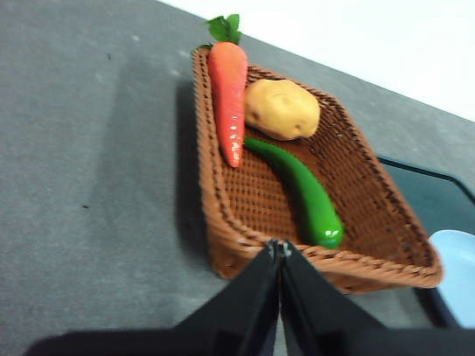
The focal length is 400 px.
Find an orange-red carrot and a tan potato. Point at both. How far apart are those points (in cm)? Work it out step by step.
Orange-red carrot: at (227, 97), depth: about 38.9 cm
Tan potato: at (282, 110), depth: about 42.4 cm
Gap across the image: about 5.5 cm
Depth gap = 42.4 - 38.9 = 3.5 cm
Straight-line distance = sqrt(gap across the image^2 + depth gap^2) = sqrt(5.5^2 + 3.5^2) = 6.5 cm
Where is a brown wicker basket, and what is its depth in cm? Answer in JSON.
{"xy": [222, 225], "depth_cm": 22.9}
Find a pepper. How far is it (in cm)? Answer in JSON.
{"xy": [303, 195], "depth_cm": 34.2}
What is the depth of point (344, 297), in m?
0.092
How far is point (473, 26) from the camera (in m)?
0.882
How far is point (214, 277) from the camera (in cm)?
27.8
